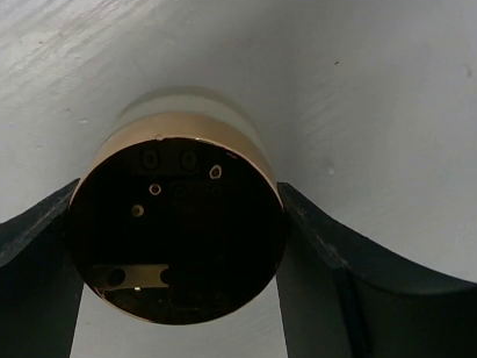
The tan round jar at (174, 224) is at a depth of 11.5 cm.
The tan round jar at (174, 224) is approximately 5.3 cm in width.
